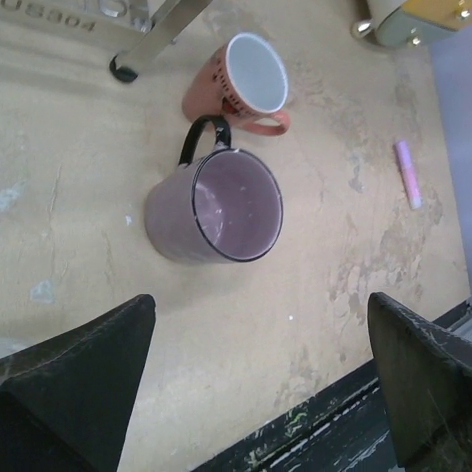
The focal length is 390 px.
Q: Grasp planning: width of the cup at pixel column 229, row 87?
1) 0.04 m
2) 0.08 m
3) 0.02 m
A: 2
